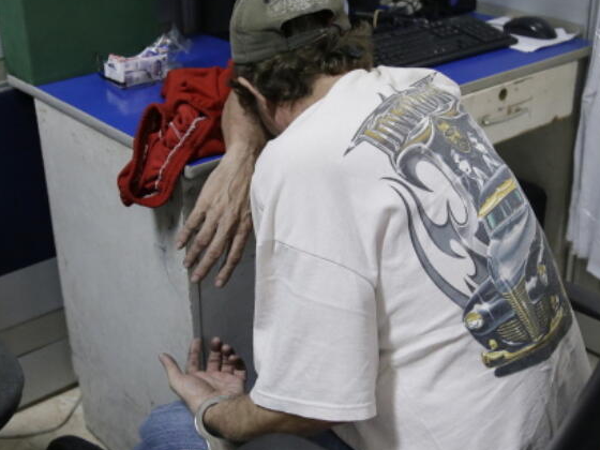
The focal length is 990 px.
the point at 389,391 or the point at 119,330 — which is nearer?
the point at 389,391

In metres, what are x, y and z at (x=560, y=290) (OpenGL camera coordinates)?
(0.35, -0.09, -1.32)

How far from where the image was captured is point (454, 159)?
123 centimetres

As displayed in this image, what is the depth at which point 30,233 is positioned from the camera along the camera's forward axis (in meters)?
2.27

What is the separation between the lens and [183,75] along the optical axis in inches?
71.8

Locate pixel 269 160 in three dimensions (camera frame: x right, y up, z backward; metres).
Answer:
(-0.04, 0.08, -1.22)

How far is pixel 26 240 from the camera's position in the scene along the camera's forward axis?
2.28 metres

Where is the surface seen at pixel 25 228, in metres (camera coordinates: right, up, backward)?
(-0.62, -0.01, -2.26)

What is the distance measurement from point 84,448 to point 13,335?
41 cm

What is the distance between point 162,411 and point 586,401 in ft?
3.00

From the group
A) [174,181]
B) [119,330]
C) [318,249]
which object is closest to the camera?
[318,249]

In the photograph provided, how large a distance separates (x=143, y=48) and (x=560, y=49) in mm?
920

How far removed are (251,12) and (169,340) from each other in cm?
75

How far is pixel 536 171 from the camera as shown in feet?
8.36

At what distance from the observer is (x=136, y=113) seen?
1.84m

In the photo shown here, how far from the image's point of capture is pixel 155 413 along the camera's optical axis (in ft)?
5.45

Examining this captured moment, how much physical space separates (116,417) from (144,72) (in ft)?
2.47

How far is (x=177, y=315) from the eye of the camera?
1833 millimetres

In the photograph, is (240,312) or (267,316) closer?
(267,316)

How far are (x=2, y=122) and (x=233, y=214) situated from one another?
30.7 inches

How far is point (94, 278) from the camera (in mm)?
2059

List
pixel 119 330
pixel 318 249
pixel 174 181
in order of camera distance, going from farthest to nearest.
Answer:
1. pixel 119 330
2. pixel 174 181
3. pixel 318 249

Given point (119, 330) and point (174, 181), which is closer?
point (174, 181)
